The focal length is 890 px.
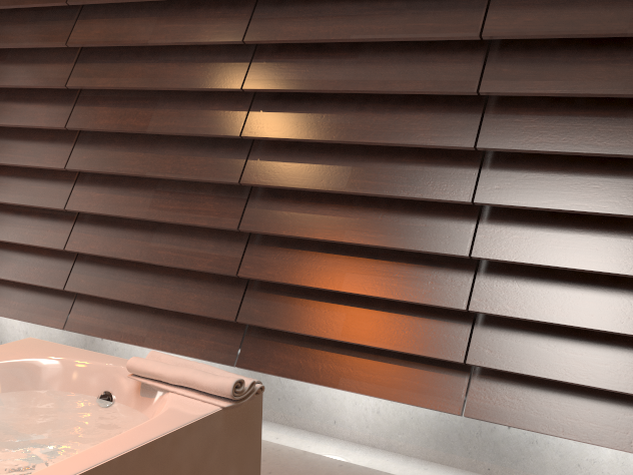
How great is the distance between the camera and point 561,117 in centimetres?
298

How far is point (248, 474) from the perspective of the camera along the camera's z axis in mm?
2404

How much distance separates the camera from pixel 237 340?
3.73 m

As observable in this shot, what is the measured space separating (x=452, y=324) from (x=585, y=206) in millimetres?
655

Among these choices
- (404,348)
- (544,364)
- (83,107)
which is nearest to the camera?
(544,364)

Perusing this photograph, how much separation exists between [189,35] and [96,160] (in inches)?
30.0

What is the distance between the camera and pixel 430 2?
3173 mm

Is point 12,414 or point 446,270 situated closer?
point 12,414

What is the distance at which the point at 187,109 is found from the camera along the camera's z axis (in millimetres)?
3737

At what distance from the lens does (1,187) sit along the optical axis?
4334 millimetres

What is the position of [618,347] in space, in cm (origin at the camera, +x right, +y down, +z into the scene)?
(99, 36, 298)

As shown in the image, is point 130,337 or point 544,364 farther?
point 130,337

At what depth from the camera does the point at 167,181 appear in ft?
12.7

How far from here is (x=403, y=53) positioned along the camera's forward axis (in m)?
3.25

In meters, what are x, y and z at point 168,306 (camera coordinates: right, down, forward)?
(-0.64, 0.30, 3.83)

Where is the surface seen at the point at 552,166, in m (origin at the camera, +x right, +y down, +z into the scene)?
(0.79, -0.24, 3.03)

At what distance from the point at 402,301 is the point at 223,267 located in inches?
31.7

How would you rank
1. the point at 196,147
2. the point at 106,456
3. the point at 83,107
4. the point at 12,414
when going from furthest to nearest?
the point at 83,107
the point at 196,147
the point at 12,414
the point at 106,456

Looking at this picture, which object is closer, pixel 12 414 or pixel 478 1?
pixel 12 414

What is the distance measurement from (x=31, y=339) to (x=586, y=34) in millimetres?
2025

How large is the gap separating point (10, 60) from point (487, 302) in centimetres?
262

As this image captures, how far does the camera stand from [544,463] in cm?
326

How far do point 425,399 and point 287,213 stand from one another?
882 millimetres
